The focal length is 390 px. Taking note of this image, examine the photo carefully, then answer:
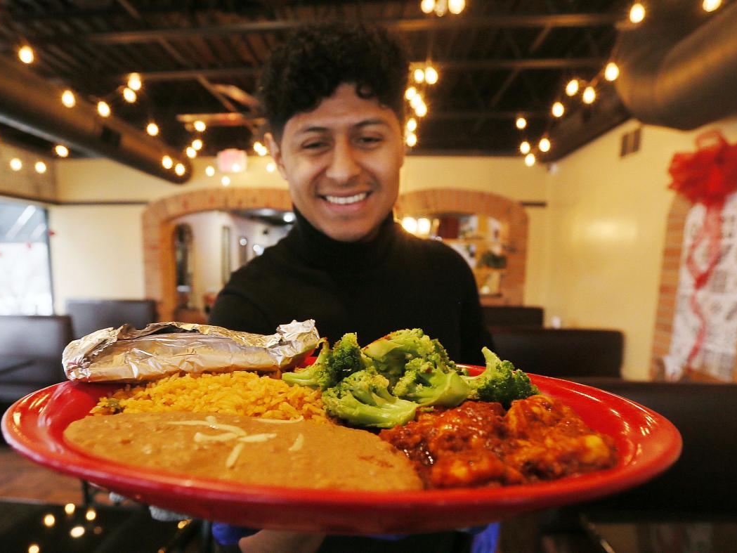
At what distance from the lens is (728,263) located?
2.57 metres

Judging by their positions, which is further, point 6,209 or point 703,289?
point 6,209

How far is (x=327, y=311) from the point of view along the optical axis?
129cm

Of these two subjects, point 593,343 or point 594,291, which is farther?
point 594,291

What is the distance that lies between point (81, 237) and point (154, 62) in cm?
410

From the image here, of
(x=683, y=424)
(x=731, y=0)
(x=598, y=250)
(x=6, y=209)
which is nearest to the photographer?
(x=683, y=424)

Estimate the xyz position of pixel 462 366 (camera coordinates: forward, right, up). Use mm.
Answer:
(1085, 263, -252)

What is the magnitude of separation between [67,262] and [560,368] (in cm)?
826

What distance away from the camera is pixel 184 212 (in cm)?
690

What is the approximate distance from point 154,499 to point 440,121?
6.34 meters

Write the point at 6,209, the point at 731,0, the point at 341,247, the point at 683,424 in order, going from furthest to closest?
the point at 6,209, the point at 731,0, the point at 683,424, the point at 341,247

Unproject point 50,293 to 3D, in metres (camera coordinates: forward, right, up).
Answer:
(7.15, -5.96, -0.32)

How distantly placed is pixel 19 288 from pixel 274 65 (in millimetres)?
7799

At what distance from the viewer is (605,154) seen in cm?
444

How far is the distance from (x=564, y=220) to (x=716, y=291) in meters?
3.16

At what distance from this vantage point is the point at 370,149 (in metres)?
1.15

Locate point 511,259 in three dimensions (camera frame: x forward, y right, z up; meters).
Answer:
(6.39, 2.35, 0.28)

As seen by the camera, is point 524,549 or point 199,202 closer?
point 524,549

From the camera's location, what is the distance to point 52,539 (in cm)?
175

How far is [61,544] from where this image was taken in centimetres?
172

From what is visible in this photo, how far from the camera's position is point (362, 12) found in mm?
3527

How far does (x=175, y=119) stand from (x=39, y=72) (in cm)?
158

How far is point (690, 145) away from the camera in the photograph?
308cm
